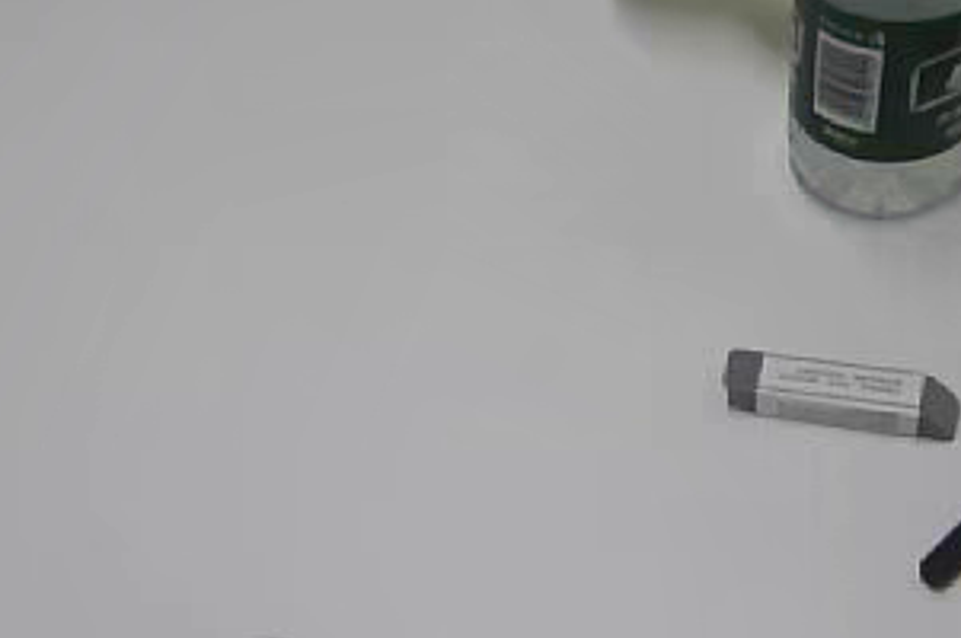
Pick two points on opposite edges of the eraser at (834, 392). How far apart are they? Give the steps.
True size ≈ 6.4 cm
Edges: (727, 378), (958, 410)
Apparent size = √((958 - 727)² + (410 - 378)²) = 233 px
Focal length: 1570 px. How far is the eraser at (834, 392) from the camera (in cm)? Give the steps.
Depth = focal length × true size / apparent size = 1570 × 6.4 / 233 = 43.1 cm
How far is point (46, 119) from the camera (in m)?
0.54
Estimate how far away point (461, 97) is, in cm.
53.8
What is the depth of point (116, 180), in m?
0.52
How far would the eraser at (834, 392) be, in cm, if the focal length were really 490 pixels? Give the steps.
Depth = focal length × true size / apparent size = 490 × 6.4 / 233 = 13.5 cm
